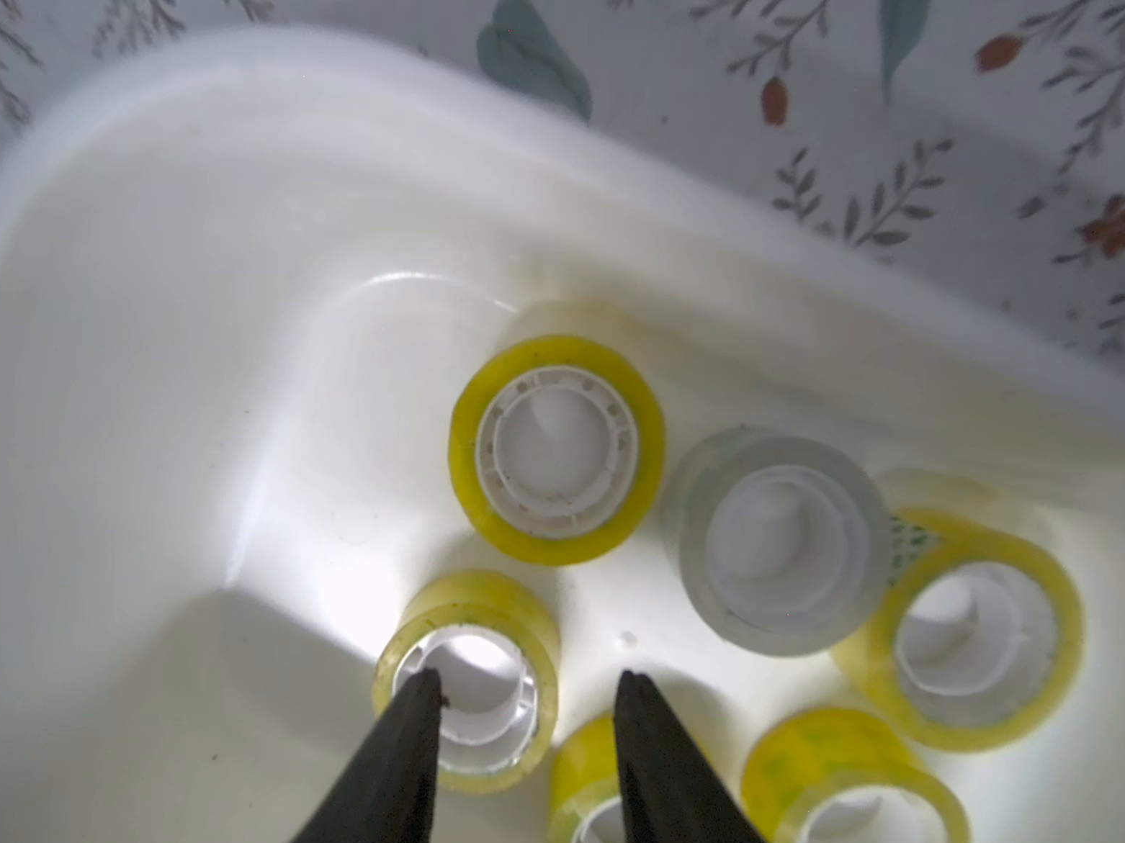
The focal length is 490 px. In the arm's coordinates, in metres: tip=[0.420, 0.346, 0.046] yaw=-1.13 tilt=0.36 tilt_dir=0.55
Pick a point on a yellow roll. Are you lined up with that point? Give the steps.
Yellow roll: pixel (468, 673)
Spot straight below the gripper: (542, 649)
Gap right in the picture ≈ -0.021 m
Gap up in the picture ≈ -0.016 m
Picture right, in the arm's axes = (cos(yaw), sin(yaw)) = (cos(-1.13), sin(-1.13)) = (0.427, -0.904)
Picture up, in the arm's axes = (-sin(yaw), cos(yaw)) = (0.904, 0.427)
Move = gap right × picture right + gap up × picture up = -0.021 × (0.427, -0.904) + (-0.016) × (0.904, 0.427) = (-0.023, 0.012) m
Target = tip + move = (0.420, 0.346) + (-0.023, 0.012) = (0.397, 0.358) m
Length of the move = √((-0.023)² + 0.012²) = 0.026 m
Lined up (within 0.02 m)? 0.026 ≥ 0.02, so no
